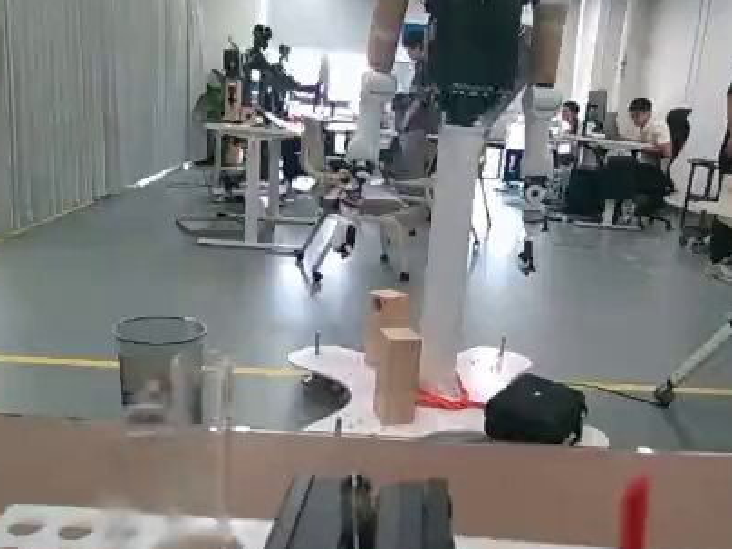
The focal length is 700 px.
[request] Between the point at column 69, row 145 and the point at column 58, row 421, what's the distance in feet? Digits only.
[reply] 16.7
[request] Quick check: how far is the point at column 573, row 209 from the point at column 495, row 73 in feet? Digits only.
[reply] 16.0
[request] Give me the range from the camera to the point at column 158, row 169. Measure in feet. Digits only.
[reply] 23.8
